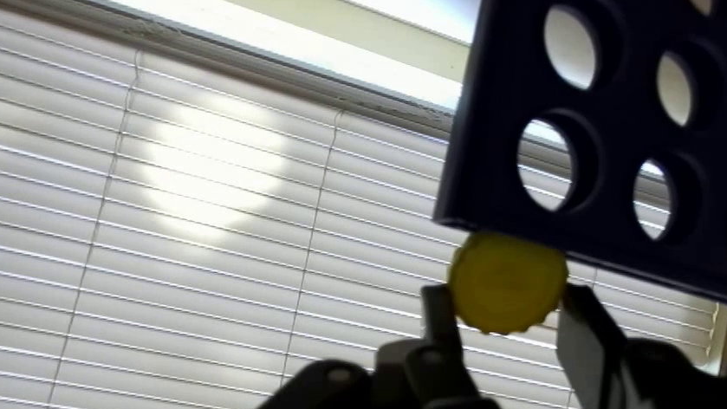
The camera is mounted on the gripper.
How far off is the spot at (470, 292) from whoever took this picture? (Unit: centimetres) Answer: 15.6 cm or so.
camera to the spot at (332, 371) distance pls
(Unit: centimetres) Answer: I'd estimate 11.7 cm.
Give the depth of the spot at (379, 84) relative to the camera. (Unit: centimetres) Answer: It's about 67.2 cm away.
For this image, determine the depth of the spot at (387, 165). (Unit: centimetres) Answer: 64.8 cm.
How far does the spot at (154, 17) lie from the point of view of this shot? (Unit: centimetres) Answer: Roughly 59.9 cm.
